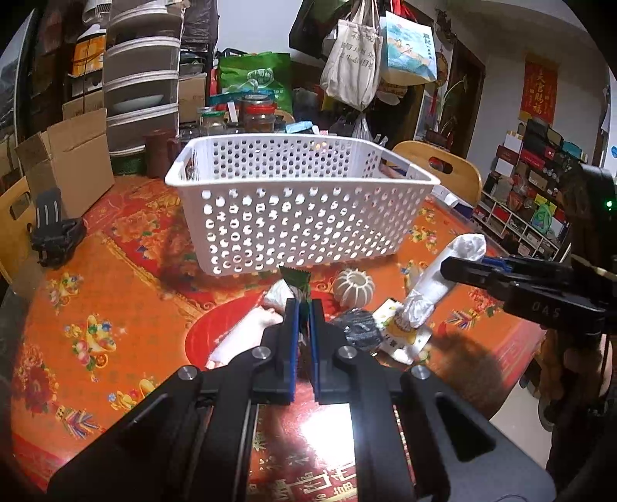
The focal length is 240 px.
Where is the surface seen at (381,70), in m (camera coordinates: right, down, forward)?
(0.325, -0.706, 0.737)

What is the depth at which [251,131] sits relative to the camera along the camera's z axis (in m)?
0.632

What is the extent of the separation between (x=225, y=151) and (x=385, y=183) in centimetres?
25.3

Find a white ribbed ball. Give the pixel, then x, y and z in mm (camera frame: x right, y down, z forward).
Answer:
(353, 288), at (50, 43, 224)

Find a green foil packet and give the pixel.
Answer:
(297, 284)

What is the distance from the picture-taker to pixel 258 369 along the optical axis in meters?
0.070

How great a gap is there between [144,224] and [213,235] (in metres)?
0.213

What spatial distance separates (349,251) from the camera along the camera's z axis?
0.912 feet

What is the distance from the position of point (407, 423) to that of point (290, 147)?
1.278ft

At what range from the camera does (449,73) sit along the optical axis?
164.3cm

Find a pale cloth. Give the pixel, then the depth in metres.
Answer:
[247, 332], 0.178 metres

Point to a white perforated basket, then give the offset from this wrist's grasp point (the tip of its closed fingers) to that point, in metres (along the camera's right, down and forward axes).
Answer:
(301, 216), offset (-0.001, -0.060, 0.087)

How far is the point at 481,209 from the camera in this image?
7.537 feet

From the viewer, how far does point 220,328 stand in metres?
0.208

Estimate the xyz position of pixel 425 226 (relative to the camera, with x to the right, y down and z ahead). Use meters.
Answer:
(0.240, -0.034, 0.416)

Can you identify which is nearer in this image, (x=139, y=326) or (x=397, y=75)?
(x=139, y=326)

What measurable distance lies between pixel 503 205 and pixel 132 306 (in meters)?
3.100

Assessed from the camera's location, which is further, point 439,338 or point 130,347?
point 439,338

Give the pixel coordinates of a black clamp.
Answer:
(54, 236)

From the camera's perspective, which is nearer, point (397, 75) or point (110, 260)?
point (110, 260)

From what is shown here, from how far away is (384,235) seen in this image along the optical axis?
0.901ft

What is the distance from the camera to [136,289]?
8.83 inches
